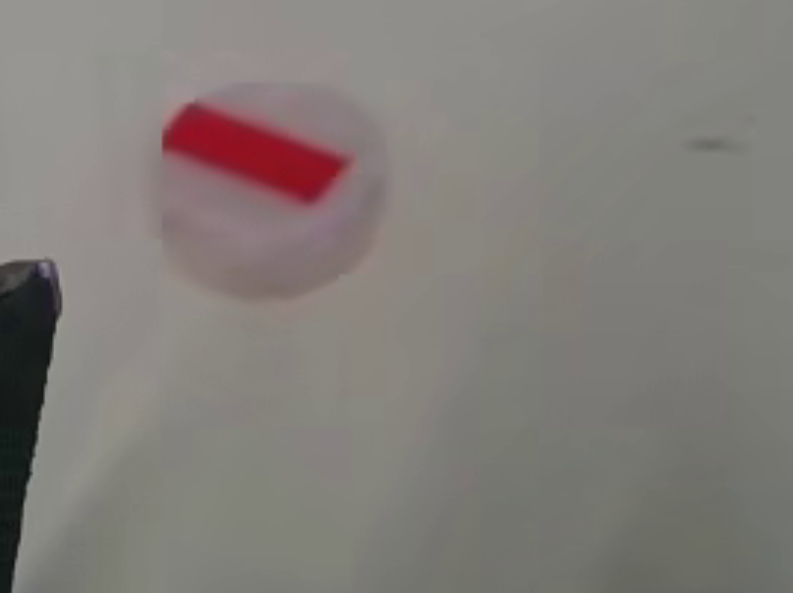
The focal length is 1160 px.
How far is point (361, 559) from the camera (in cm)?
14.4
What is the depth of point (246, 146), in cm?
17.7
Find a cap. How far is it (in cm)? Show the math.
Location: (263, 187)
Edge pixels: (157, 190), (384, 190)
Span in the image = 384 - 157 = 227 px
Actual span ≈ 3.5 cm
Depth = focal length · actual span / span in the image = 1160 · 3.5 / 227 = 17.9 cm
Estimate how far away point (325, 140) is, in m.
0.178
